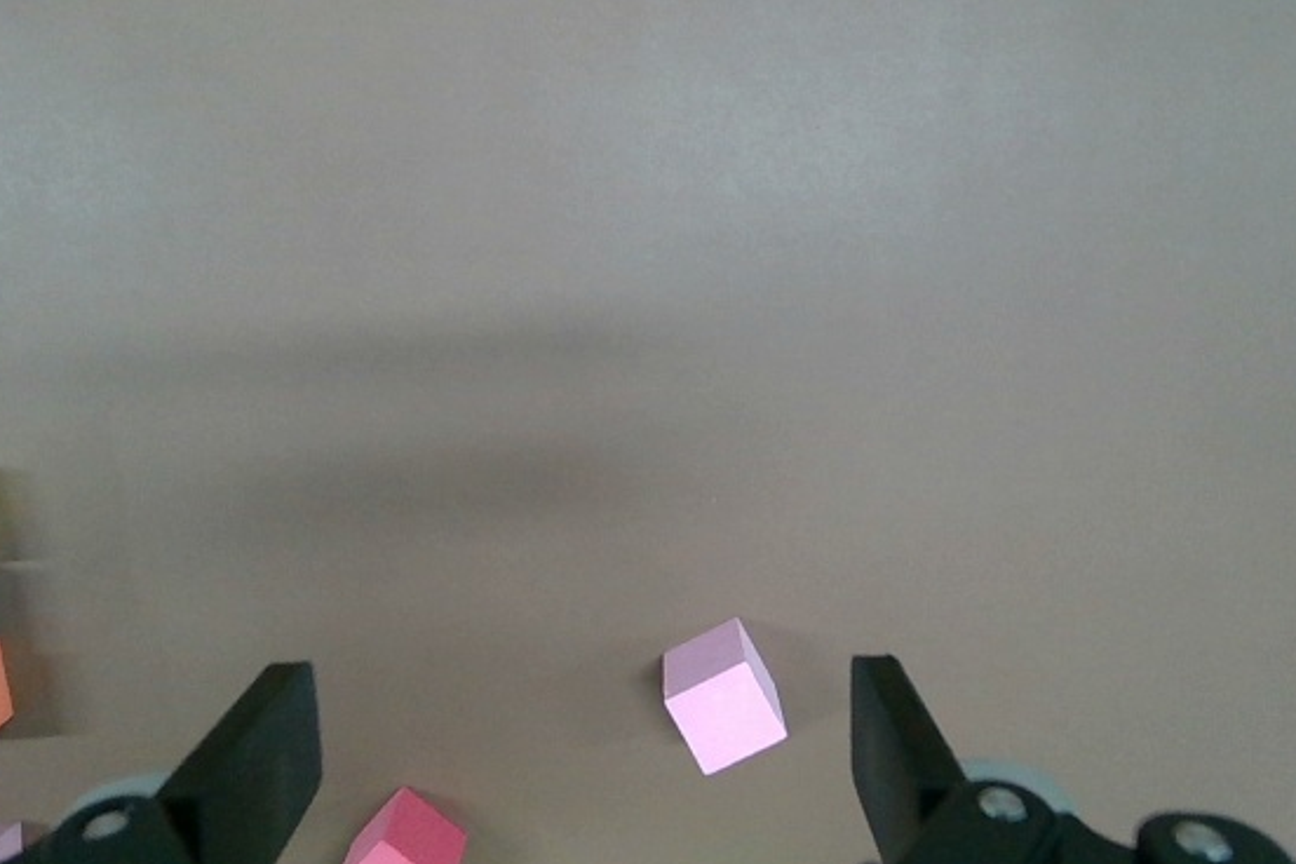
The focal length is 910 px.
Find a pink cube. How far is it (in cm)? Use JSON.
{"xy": [721, 700], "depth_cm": 57.7}
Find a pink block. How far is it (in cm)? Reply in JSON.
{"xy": [409, 851], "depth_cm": 60.4}
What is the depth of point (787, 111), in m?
0.59
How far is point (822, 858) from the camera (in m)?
0.66
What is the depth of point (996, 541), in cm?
62.5
